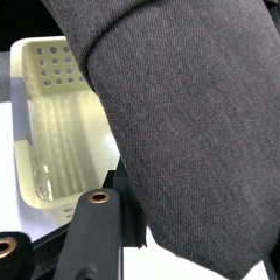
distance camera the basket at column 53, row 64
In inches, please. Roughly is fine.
Around 13 inches

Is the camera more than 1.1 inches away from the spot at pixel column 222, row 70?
Yes

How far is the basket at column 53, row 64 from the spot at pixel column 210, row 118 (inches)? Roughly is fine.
Around 12 inches

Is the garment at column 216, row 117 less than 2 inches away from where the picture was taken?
No

